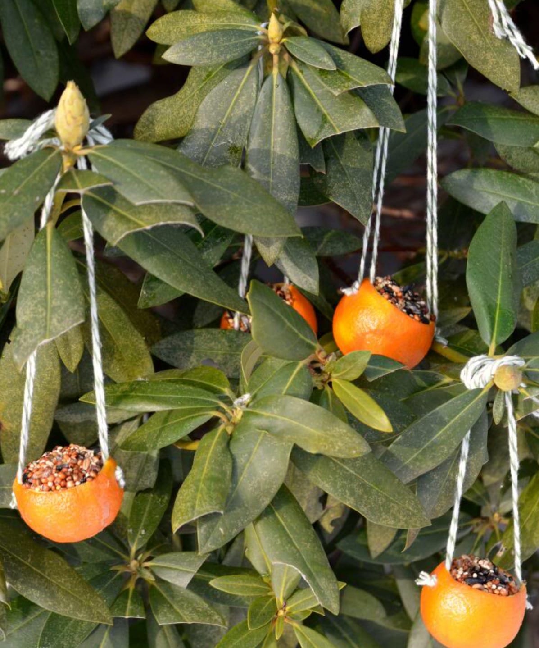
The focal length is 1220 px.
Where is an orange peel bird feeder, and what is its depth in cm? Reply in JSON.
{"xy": [67, 470], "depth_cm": 80.2}
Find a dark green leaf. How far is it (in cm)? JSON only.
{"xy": [222, 193], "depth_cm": 76.5}
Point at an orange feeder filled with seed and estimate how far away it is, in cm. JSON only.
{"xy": [69, 494], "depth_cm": 77.8}
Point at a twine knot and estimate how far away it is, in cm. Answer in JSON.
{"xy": [486, 369], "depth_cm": 81.8}
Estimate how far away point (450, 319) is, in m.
0.941
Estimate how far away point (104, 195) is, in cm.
74.8
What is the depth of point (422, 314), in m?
0.860
